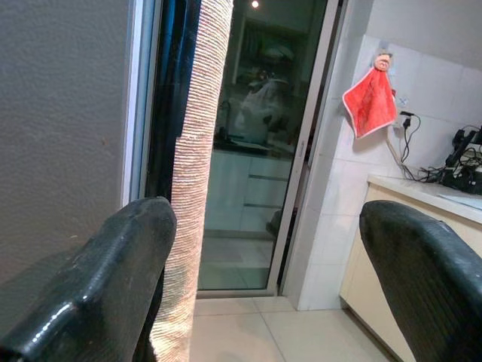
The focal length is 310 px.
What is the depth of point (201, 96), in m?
0.146
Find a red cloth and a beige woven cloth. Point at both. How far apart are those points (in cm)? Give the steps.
Red cloth: pixel (369, 101), depth ≈ 117.4 cm
Beige woven cloth: pixel (173, 324), depth ≈ 16.4 cm
Gap in the image plane ≈ 65.3 cm
Depth gap = 117.4 − 16.4 = 101.0 cm
Distance = √(gap in the image plane² + depth gap²) = √(65.3² + 101.0²) = 120.3 cm
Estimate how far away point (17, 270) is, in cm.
13.4
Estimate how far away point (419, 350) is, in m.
0.072
